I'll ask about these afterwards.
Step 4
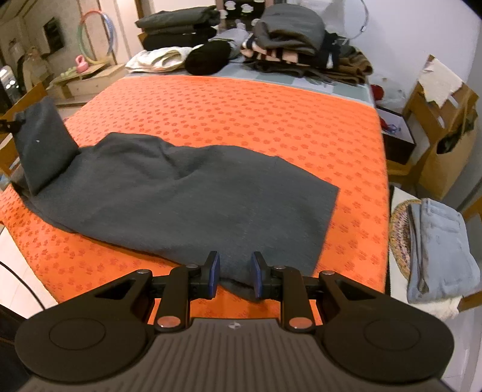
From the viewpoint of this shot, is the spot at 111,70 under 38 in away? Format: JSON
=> {"estimate": false}
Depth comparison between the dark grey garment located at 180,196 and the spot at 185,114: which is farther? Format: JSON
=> {"estimate": "spot at 185,114"}
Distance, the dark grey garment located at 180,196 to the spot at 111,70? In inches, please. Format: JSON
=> {"estimate_in": 117.3}
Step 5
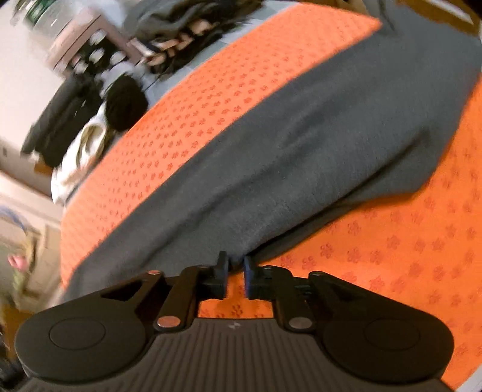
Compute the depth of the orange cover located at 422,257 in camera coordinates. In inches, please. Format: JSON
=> {"estimate_in": 4.6}
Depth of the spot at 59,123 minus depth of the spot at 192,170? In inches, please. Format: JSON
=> {"estimate_in": 6.5}
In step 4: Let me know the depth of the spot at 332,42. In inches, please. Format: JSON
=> {"estimate_in": 18.1}
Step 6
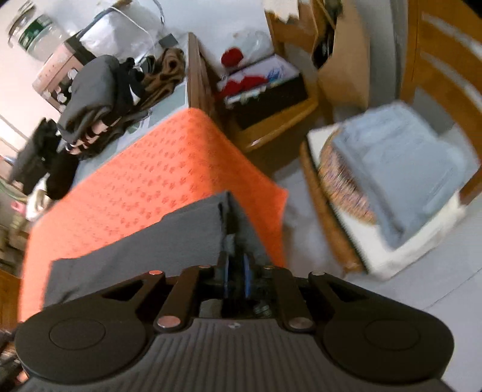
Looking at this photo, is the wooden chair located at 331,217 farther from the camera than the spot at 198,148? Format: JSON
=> {"estimate": true}
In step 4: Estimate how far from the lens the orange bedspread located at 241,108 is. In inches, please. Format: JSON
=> {"estimate_in": 16.3}
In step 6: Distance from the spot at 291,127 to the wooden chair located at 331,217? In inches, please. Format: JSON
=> {"estimate_in": 15.5}
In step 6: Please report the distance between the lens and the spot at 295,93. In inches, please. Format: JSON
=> {"estimate_in": 28.0}
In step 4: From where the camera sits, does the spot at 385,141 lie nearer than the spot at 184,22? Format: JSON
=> {"estimate": false}
